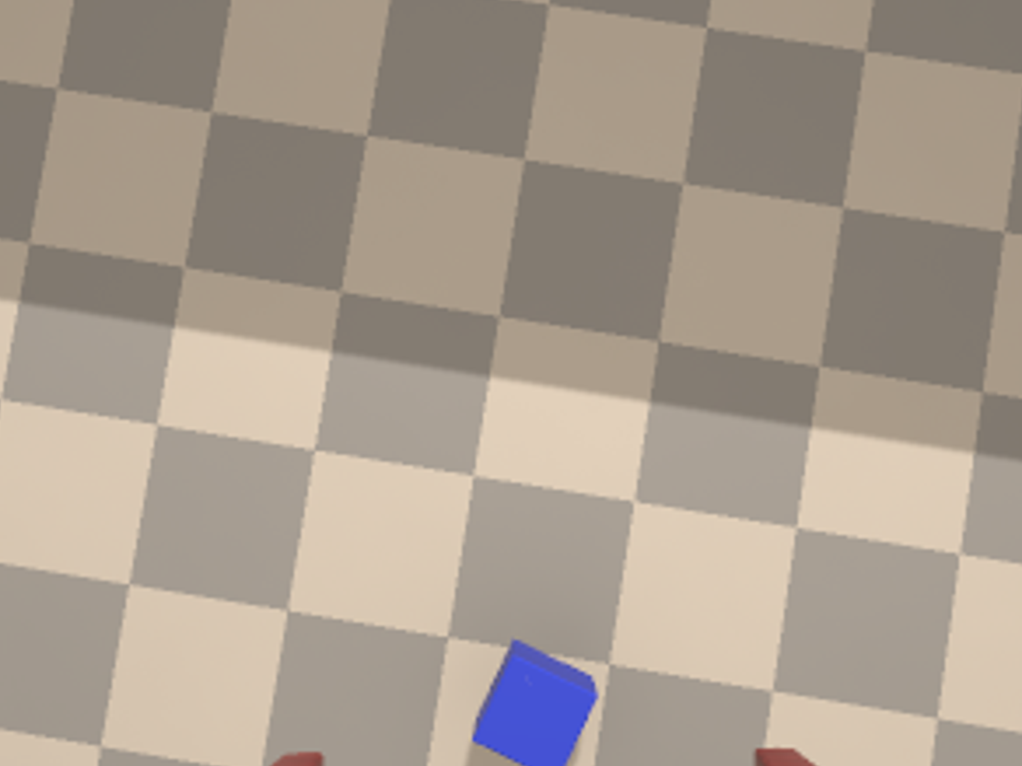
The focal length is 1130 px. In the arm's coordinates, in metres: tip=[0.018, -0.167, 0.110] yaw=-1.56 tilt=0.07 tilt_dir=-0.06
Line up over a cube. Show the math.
Cube: pixel (533, 711)
Spot straight below the gripper: (532, 614)
Gap right in the picture ≈ 0.000 m
Gap up in the picture ≈ -0.020 m
Picture right, in the arm's axes = (cos(yaw), sin(yaw)) = (cos(-1.56), sin(-1.56)) = (0.011, -1.000)
Picture up, in the arm's axes = (-sin(yaw), cos(yaw)) = (1.000, 0.011)
Move = gap right · picture right + gap up · picture up = 0.000 · (0.011, -1.000) + (-0.020) · (1.000, 0.011) = (-0.020, 0.000) m
Goal = tip + move = (0.018, -0.167) + (-0.020, 0.000) = (-0.002, -0.167) m
Length of the move = √((-0.020)² + 0.000²) = 0.02000 m
Lined up before moving (within 0.02 m)? 0.02000 ≥ 0.02, so no
